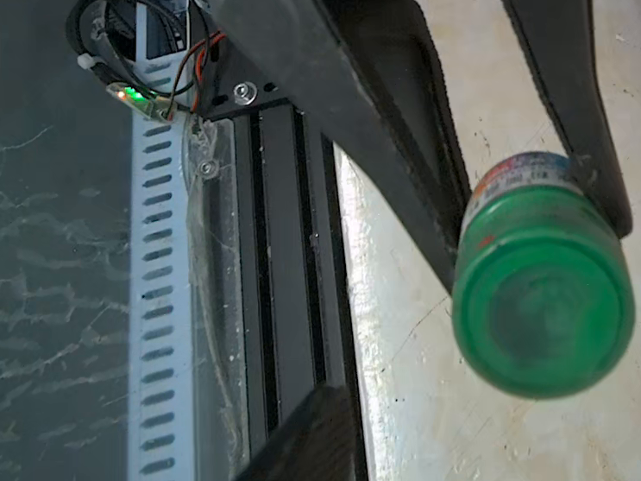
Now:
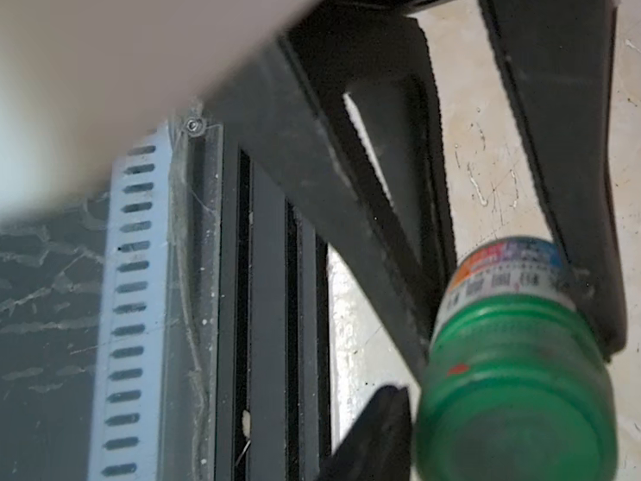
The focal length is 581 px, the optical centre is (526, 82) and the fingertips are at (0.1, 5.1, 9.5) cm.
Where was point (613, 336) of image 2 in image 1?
[619, 218]
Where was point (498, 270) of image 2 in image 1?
[511, 174]
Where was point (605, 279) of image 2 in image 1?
[605, 163]
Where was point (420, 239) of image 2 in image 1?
[438, 169]
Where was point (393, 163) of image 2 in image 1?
[407, 106]
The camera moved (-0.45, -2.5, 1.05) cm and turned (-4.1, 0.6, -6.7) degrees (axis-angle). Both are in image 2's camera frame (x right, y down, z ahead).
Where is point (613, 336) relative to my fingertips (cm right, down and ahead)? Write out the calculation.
Match in image 1: (619, 218)
Lens distortion: small
Corrected for the turn = (619, 218) rotated by (4.1, -0.6, 6.7) degrees = (598, 184)
Parallax in y = 184 − 336 = -152 px
Pixels from centre = 184 − 82 = 102 px
Depth = (focal length × move down − pixels from centre × move ahead) ÷ parallax = (581 × (-2.5) − 102 × 1.05) ÷ (-152) = (-1452.5 − 107.1) ÷ (-152) = -1559.6 ÷ (-152) = 10.3 cm
Right of the camera ≈ 1.6 cm
Down from the camera ≈ 4.2 cm
Offset = (right, down, depth) − fingertips = (1.6, 4.2, 10.3) − (0.1, 5.1, 9.5) = (1.5, -0.9, 0.8) cm
Between the fingers? maybe
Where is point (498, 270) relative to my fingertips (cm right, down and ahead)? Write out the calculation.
Match in image 1: (511, 174)
Lens distortion: small
Corrected for the turn = (511, 174) rotated by (4.1, -0.6, 6.7) degrees = (497, 129)
Parallax in y = 129 − 270 = -141 px
Pixels from centre = 129 − 82 = 47 px
Depth = (focal length × move down − pixels from centre × move ahead) ÷ parallax = (581 × (-2.5) − 47 × 1.05) ÷ (-141) = (-1452.5 − 49.35) ÷ (-141) = -1501.85 ÷ (-141) = 10.7 cm
Right of the camera ≈ -0.5 cm
Down from the camera ≈ 3.2 cm
Offset = (right, down, depth) − fingertips = (-0.5, 3.2, 10.7) − (0.1, 5.1, 9.5) = (-0.6, -1.9, 1.2) cm
Between the fingers? no
